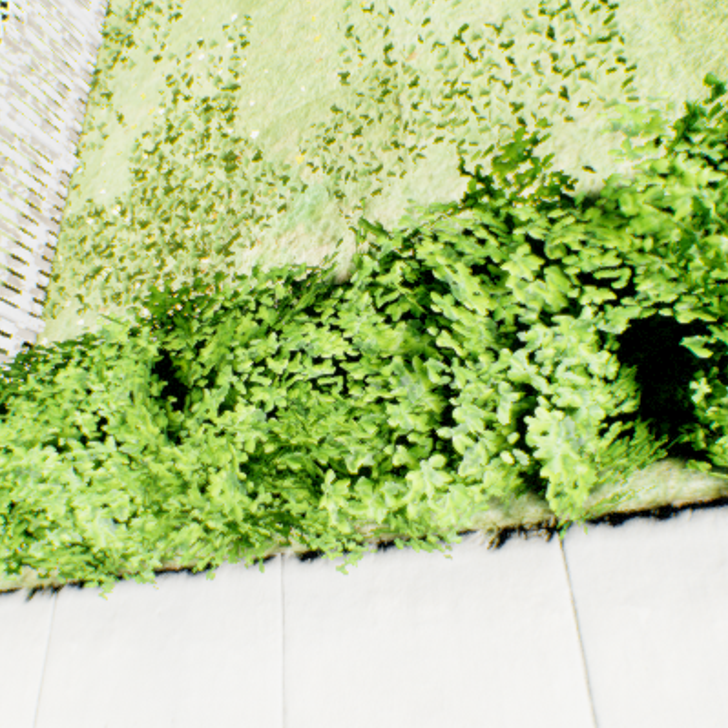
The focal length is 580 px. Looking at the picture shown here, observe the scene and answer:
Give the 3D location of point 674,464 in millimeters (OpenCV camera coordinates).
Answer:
(1602, 523, 3128)

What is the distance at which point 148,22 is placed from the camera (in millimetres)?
8204

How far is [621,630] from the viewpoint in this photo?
9.64ft

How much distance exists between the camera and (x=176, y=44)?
298 inches

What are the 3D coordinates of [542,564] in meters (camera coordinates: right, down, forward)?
(0.95, 1.08, 3.20)

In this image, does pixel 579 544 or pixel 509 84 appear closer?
pixel 579 544

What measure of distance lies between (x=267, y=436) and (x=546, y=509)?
180 cm

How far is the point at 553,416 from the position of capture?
1897mm

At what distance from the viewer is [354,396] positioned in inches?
90.9

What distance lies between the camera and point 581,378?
190cm

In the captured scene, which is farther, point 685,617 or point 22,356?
point 22,356

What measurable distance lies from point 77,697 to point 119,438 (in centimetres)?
279

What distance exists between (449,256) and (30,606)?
471cm

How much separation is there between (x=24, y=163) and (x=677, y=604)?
7.64 m

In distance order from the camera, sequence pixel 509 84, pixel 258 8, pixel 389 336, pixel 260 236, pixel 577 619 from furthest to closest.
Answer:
pixel 258 8, pixel 260 236, pixel 509 84, pixel 577 619, pixel 389 336

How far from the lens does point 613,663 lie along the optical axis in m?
2.90

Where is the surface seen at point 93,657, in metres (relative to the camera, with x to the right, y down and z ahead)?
(-2.04, 2.21, 4.28)

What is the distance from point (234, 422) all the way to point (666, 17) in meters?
4.33

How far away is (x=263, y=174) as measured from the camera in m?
5.65

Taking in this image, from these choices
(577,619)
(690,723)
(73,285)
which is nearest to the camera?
(690,723)

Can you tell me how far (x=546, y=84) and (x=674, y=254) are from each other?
10.6 feet

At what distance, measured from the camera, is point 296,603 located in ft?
12.3

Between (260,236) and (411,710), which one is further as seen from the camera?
(260,236)
